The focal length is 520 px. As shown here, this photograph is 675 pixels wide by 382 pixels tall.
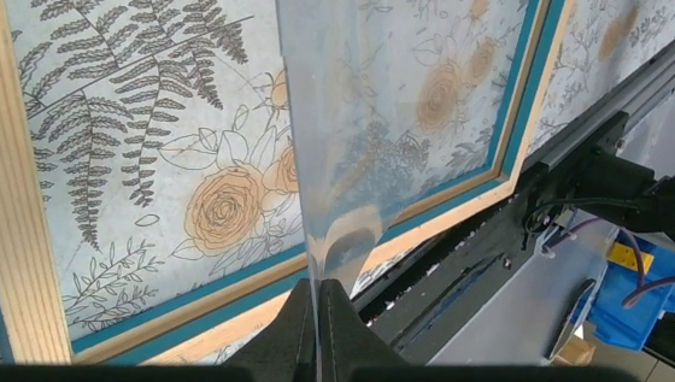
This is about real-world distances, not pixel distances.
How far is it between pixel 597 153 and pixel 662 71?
0.22m

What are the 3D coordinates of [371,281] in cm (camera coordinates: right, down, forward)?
(2.2, 5.8, 33.1)

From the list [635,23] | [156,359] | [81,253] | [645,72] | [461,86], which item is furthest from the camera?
[645,72]

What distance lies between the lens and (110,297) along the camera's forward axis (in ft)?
0.63

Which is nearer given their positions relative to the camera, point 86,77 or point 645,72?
point 86,77

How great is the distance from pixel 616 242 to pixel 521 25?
66.5cm

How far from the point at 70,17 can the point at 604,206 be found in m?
0.49

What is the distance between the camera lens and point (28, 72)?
0.467ft

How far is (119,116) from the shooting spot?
0.17 meters

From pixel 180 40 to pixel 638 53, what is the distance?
52.8 centimetres

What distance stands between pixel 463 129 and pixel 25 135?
259mm

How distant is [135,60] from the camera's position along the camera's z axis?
6.42 inches

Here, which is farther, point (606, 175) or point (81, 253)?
point (606, 175)

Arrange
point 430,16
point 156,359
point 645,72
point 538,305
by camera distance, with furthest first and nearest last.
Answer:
point 538,305 → point 645,72 → point 430,16 → point 156,359

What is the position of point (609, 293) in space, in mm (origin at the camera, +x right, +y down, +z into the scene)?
(514, 194, 974)

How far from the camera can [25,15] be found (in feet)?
0.45

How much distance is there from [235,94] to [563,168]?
1.276ft

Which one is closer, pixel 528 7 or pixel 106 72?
pixel 106 72

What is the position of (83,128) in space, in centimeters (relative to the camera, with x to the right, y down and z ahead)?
(-7.8, -1.9, 15.9)

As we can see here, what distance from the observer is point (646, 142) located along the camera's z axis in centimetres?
73.1

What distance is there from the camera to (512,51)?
0.34 m

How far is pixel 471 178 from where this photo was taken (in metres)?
0.36

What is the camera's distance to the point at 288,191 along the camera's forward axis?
9.45 inches
